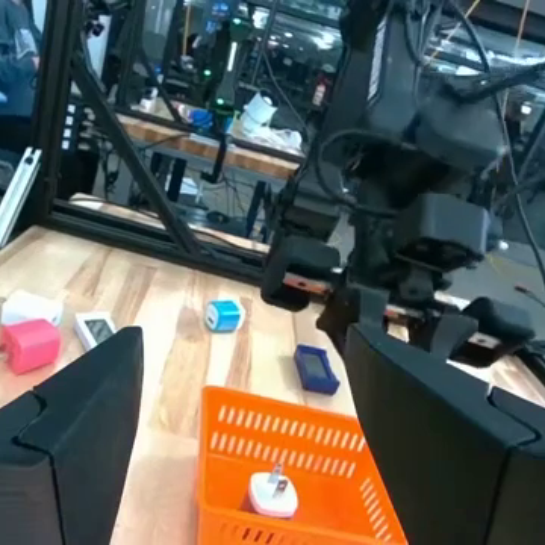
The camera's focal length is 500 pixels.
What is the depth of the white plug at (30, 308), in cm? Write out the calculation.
Actual span ≈ 5.6 cm
Edge pixels: (0, 308), (62, 308)
Apparent span = 62 - 0 = 62 px
Depth = focal length * actual span / apparent span = 500 * 5.6 / 62 = 45.2 cm
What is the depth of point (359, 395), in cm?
9.8
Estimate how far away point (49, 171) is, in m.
0.661
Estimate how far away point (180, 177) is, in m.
2.983
